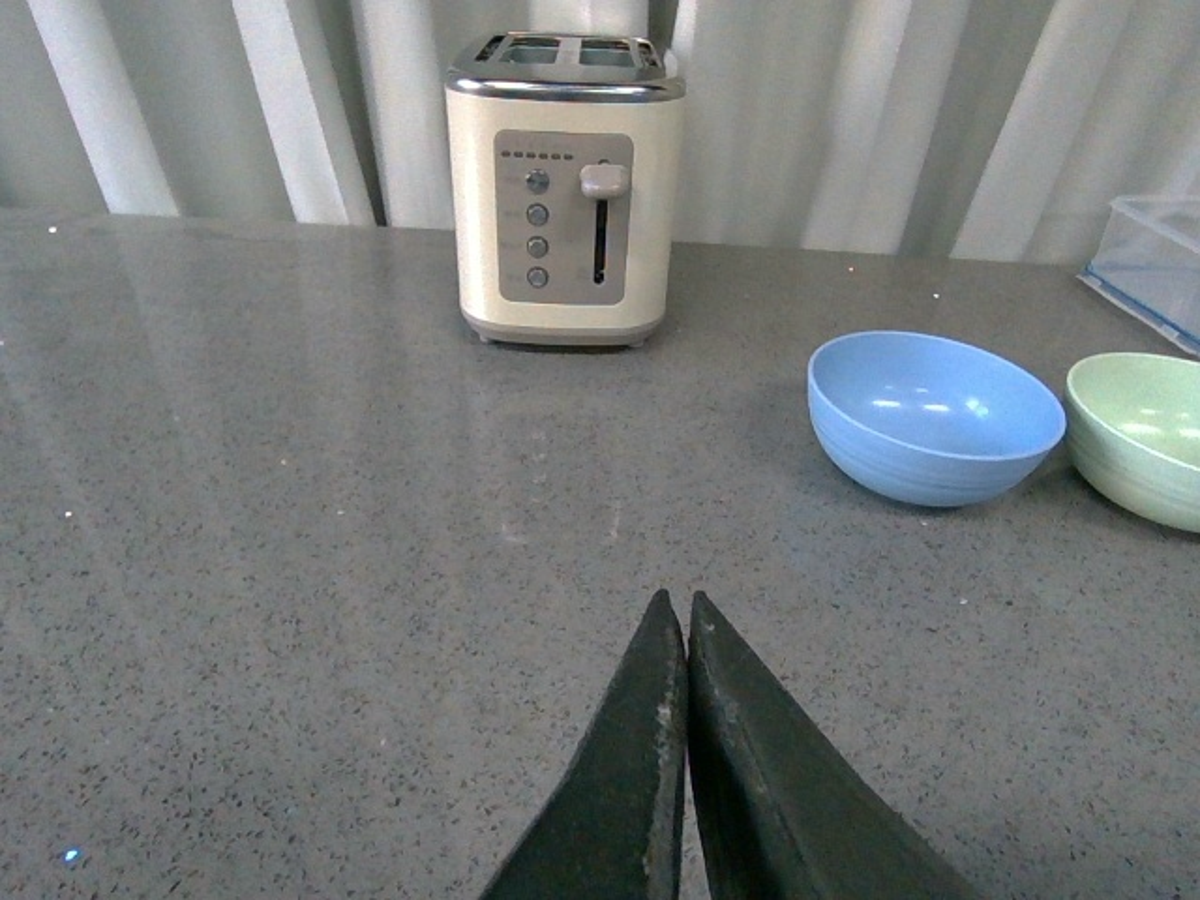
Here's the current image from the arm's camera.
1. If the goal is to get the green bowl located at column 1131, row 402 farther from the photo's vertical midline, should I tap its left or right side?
left
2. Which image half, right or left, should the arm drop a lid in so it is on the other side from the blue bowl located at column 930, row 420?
left
